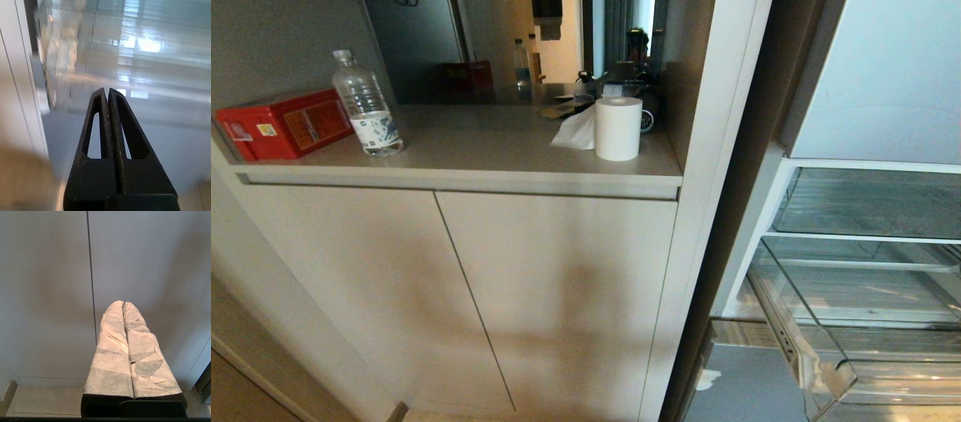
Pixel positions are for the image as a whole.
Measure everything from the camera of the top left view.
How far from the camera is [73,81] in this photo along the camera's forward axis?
18.73 inches

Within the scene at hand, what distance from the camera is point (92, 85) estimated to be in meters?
0.480

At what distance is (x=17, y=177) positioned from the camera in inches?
40.07

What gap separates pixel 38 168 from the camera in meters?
1.053

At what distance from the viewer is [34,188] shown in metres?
1.000

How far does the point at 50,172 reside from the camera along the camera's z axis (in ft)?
3.452

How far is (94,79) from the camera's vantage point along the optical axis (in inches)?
18.36
